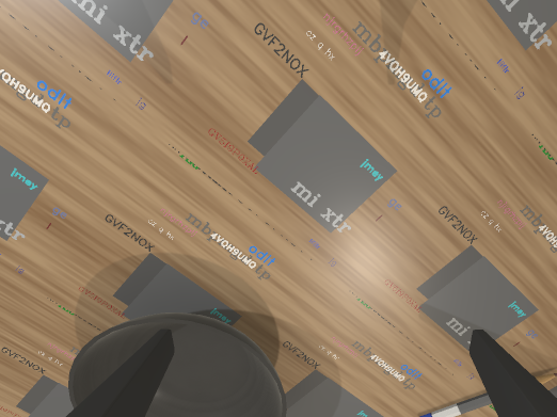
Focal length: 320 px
> Calculate the tool-frame translation, excluding approach, that aligns the gripper with the bowl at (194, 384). (Unit: centimeters)
left by 10.2 / down by 14.6
> How much higher or lower than the tool line is the pencil, as seen by the wrist camera in centimeters?
down by 16.7
> To center the gripper on the pencil, go left or right?
right
> Tell the distance of the fingers tips to the point at (11, 263). (Unit: centimeters) Digits only.
24.5
